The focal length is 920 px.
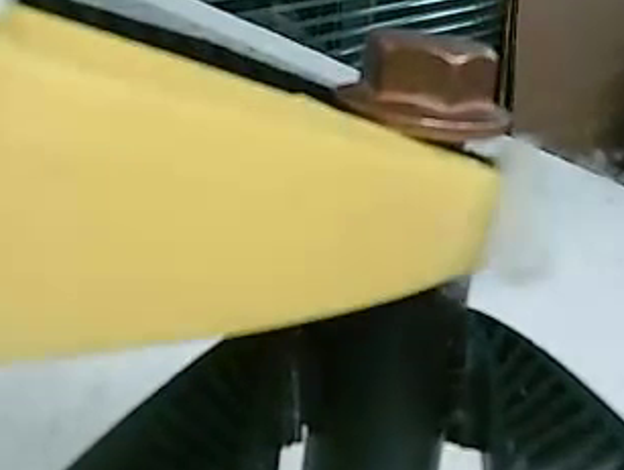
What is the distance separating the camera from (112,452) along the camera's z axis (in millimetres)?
102

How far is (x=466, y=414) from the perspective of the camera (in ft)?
0.402

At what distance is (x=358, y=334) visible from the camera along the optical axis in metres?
0.121

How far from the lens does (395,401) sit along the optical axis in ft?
0.405

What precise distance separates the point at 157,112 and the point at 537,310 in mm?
319

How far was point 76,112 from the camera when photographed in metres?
0.066

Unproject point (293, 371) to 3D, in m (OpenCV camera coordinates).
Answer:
(-0.002, 0.018, 0.127)

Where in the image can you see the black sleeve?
(368, 434)

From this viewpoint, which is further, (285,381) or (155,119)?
(285,381)

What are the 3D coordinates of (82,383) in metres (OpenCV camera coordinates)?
(-0.077, 0.050, 0.326)

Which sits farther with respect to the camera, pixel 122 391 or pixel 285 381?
pixel 122 391

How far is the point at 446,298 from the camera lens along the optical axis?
0.121m

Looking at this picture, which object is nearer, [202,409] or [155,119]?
[155,119]

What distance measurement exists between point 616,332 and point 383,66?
28.4cm

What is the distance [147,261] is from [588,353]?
303 mm

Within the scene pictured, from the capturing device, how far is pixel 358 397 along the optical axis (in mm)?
124

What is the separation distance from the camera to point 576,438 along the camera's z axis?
0.103 m
